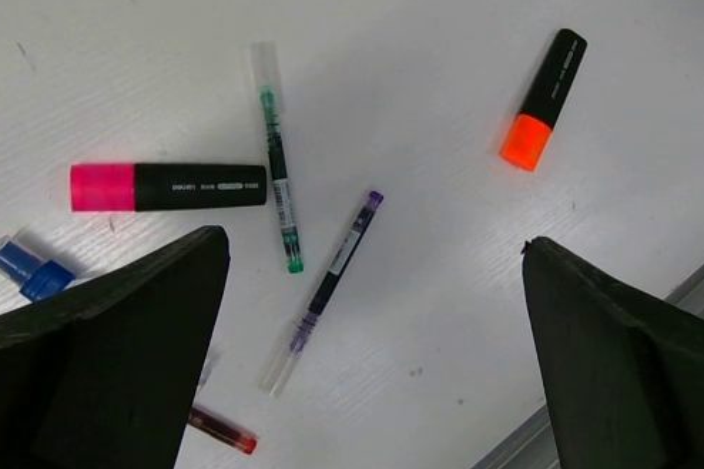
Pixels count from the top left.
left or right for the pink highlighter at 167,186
left
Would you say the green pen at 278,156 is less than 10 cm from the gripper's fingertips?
no
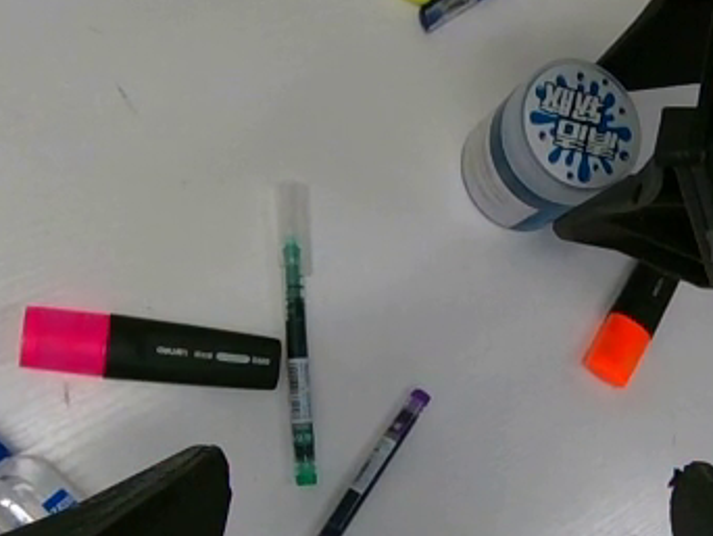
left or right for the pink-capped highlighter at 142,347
left
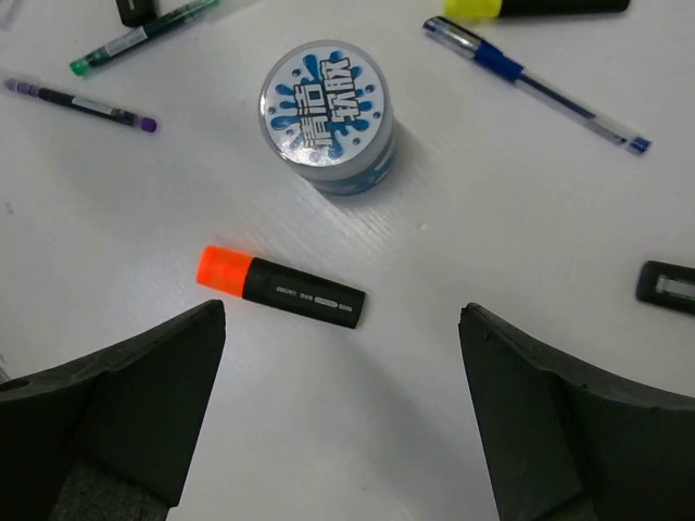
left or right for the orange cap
left
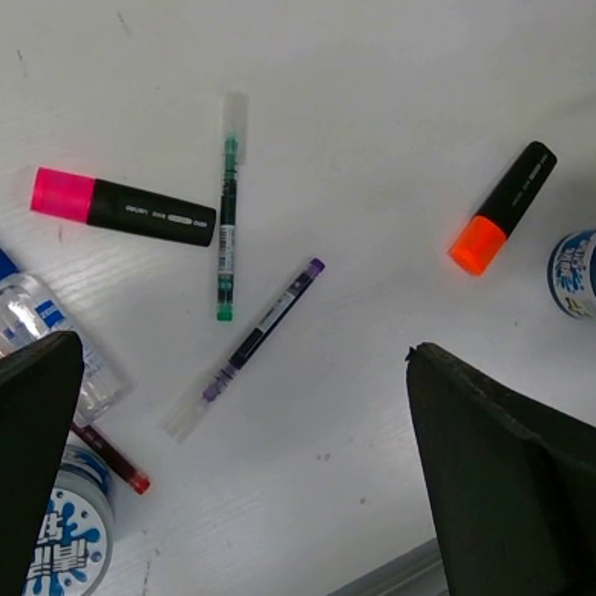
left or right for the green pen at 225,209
left
